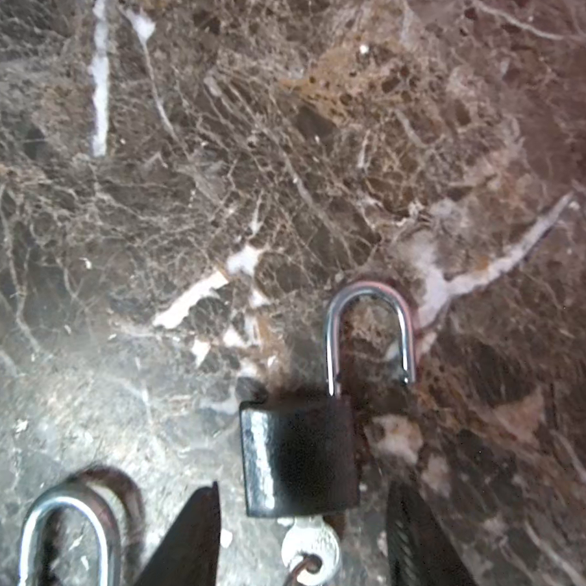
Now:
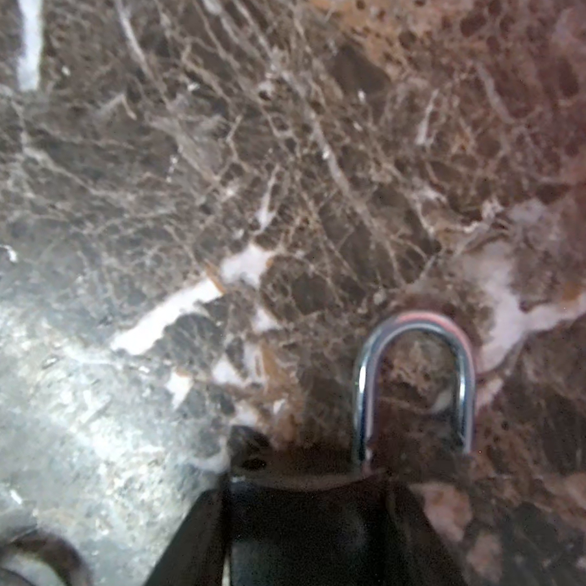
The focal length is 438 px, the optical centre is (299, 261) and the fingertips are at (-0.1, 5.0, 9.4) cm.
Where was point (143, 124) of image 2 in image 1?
[172, 170]
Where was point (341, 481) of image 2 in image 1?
[319, 405]
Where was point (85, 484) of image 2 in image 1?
[136, 425]
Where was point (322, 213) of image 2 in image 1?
[295, 220]
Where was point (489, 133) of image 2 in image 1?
[409, 155]
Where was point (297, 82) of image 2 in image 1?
[273, 134]
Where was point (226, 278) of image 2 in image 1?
[230, 270]
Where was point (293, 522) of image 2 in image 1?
[287, 434]
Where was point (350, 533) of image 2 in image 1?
[331, 441]
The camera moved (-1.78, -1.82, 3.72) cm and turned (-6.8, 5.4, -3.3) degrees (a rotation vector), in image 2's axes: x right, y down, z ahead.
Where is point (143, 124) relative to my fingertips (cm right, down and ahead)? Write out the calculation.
In image 1: (172, 170)
Lens distortion: small
Without the rotation = (172, 170) rotated by (6.8, -5.4, 3.3) degrees = (128, 101)
Parallax in y = 101 - 124 = -23 px
Pixels from centre = 101 - 261 = -160 px
Depth = (focal length · move down - pixels from centre · move ahead) / parallax = (438 · (-1.82) - (-160) · 3.72) / (-23) = (-797.16 - (-595.2)) / (-23) = -201.96 / (-23) = 8.8 cm
Right of the camera = (x - centre x) · depth / focal length = (143 - 299) · 8.8 / 438 = -3.1 cm
Down from the camera = (y - centre y) · depth / focal length = (124 - 261) · 8.8 / 438 = -2.8 cm
From the fingertips = (right, down, depth) - fingertips = (-3.1, -2.8, 8.8) - (-0.1, 5.0, 9.4) = (-3.0, -7.8, -0.6) cm
Between the fingers? no
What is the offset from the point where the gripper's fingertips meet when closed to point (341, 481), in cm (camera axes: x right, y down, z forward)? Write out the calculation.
In image 1: (319, 405)
Lens distortion: small
Without the rotation = (319, 405) rotated by (6.8, -5.4, 3.3) degrees = (271, 349)
Parallax in y = 349 - 481 = -132 px
Pixels from centre = 349 - 261 = 88 px
Depth = (focal length · move down - pixels from centre · move ahead) / parallax = (438 · (-1.82) - 88 · 3.72) / (-132) = (-797.16 - 327.36) / (-132) = -1124.52 / (-132) = 8.5 cm
Right of the camera ≈ 0.8 cm
Down from the camera ≈ 4.0 cm
From the fingertips = (right, down, depth) - fingertips = (0.8, 4.0, 8.5) - (-0.1, 5.0, 9.4) = (0.9, -1.0, -0.9) cm
Between the fingers? maybe
